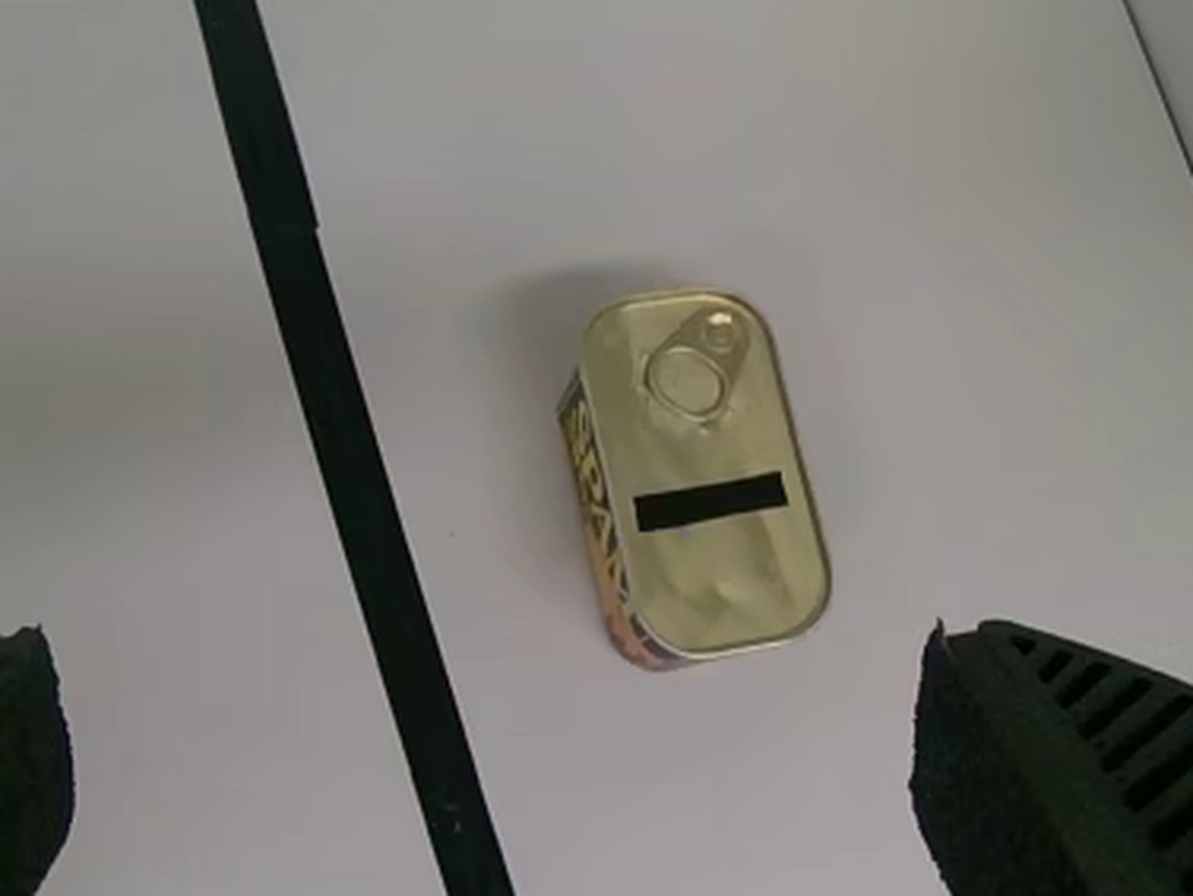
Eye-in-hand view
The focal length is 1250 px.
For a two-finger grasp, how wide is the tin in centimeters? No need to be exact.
6
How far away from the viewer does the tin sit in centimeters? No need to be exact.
34
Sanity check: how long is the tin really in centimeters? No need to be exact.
10
